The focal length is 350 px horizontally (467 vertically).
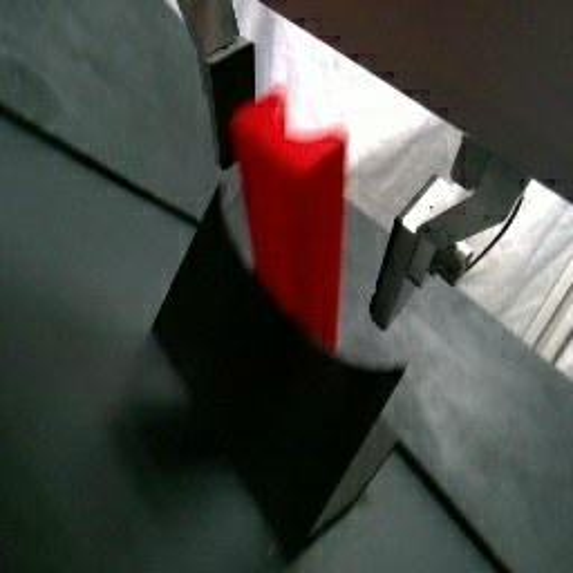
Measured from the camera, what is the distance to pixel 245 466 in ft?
0.516

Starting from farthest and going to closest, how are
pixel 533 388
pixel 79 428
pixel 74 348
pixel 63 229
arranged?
pixel 533 388
pixel 63 229
pixel 74 348
pixel 79 428

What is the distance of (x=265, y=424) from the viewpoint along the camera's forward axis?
6.11 inches

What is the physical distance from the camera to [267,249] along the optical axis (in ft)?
0.466

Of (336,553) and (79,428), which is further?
(336,553)

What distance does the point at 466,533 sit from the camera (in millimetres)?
298

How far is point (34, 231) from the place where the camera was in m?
0.192

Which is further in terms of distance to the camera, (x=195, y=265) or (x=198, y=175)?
(x=198, y=175)

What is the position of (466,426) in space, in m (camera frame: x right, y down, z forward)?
(0.187, 0.103, 0.347)

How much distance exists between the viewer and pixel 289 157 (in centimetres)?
11.2

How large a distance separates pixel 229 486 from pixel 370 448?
10.4 centimetres

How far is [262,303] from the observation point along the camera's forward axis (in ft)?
0.537

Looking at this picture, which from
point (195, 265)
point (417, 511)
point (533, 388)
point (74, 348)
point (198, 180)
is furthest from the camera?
point (198, 180)

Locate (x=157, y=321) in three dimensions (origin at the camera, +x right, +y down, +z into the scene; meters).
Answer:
(-0.070, 0.014, 0.200)

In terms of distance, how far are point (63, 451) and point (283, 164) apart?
0.097 m

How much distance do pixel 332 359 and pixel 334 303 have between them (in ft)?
0.088

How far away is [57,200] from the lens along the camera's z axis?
0.241 m

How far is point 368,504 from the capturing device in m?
0.218

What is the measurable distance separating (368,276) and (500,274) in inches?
8.84

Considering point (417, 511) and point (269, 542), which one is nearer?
point (269, 542)

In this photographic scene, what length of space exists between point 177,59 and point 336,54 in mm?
383

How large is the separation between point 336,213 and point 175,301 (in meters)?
0.104

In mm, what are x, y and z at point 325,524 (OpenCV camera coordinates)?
(22, 83, 164)
